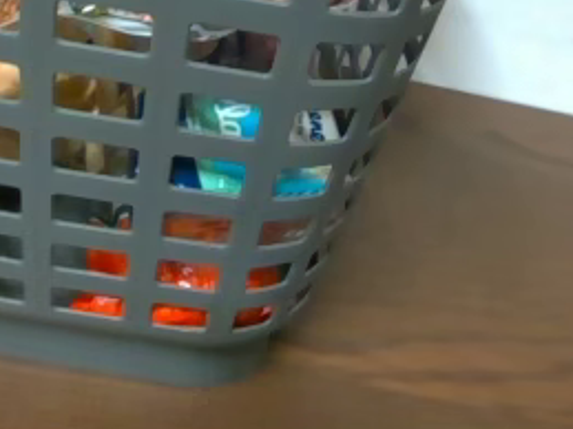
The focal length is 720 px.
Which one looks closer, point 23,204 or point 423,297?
point 23,204

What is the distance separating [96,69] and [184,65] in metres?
0.025

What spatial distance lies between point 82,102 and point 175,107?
1.33 inches

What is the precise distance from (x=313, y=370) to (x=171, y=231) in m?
0.120

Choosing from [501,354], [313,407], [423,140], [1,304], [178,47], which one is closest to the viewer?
[178,47]

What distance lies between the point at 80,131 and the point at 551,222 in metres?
0.355

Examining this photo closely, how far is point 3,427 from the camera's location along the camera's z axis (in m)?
0.276

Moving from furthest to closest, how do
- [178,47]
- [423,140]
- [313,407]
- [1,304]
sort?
[423,140]
[313,407]
[1,304]
[178,47]

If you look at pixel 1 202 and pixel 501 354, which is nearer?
pixel 1 202

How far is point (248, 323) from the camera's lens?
0.291m

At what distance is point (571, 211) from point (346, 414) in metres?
0.262

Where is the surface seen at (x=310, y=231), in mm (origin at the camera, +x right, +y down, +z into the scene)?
(8, 5, 257)

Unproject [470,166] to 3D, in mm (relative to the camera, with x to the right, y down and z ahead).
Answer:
(131, -35, 515)

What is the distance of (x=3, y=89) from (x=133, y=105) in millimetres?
41

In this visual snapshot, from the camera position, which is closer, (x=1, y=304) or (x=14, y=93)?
(x=14, y=93)

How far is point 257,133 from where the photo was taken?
21.3 cm

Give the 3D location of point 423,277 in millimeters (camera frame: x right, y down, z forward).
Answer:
(75, 34, 403)

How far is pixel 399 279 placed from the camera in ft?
1.300

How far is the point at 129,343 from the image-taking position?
11.48 inches

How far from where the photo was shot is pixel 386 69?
0.697ft

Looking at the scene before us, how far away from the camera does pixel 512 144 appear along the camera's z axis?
55.5 cm

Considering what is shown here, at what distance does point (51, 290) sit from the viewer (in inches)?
10.32

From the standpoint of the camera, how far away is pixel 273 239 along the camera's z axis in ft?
0.850
